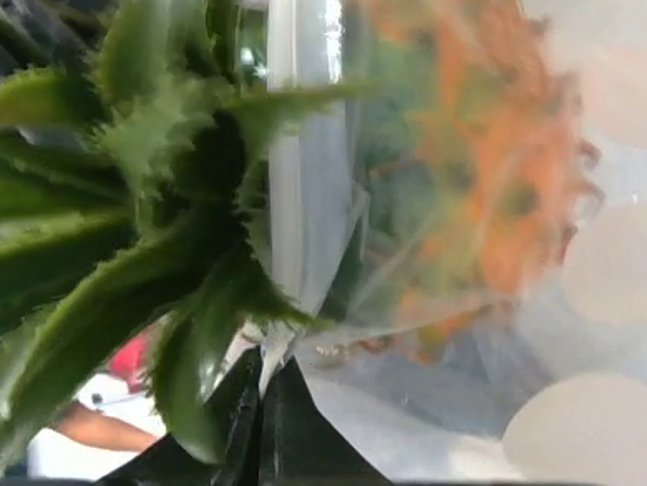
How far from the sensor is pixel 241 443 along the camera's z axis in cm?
8.8

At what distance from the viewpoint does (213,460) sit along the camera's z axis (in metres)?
0.081

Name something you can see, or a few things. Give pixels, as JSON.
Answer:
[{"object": "zipper strip", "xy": [302, 135]}, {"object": "bag", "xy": [646, 301]}]

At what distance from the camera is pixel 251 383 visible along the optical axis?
0.378ft

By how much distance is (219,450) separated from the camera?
0.278 feet

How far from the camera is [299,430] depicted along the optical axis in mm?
92

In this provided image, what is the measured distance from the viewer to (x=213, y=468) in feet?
0.257
